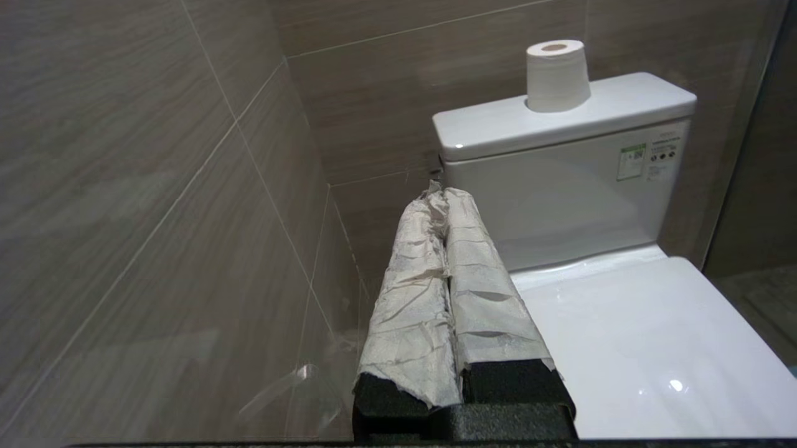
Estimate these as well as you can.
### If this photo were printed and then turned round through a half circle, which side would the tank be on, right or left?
left

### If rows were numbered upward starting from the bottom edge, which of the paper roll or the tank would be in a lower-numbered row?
the tank

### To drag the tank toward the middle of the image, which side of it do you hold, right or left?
left

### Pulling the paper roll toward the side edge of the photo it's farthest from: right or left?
left

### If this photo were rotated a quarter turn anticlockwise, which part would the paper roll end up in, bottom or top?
top

